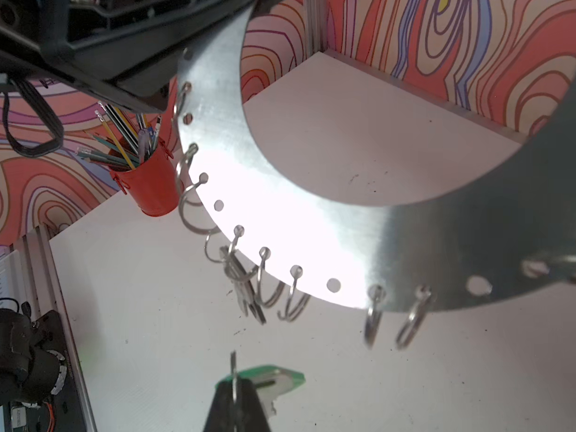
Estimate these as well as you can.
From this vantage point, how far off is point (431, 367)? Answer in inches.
The camera is 15.2 in from point (431, 367).

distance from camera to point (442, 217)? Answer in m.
Estimated at 0.092 m.

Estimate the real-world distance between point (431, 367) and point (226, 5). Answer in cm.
40.2 cm or so.

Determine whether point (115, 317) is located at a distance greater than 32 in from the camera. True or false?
false

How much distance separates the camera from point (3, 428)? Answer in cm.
I'd say 36.2 cm.

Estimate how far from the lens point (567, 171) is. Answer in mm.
I'd estimate 86 mm.

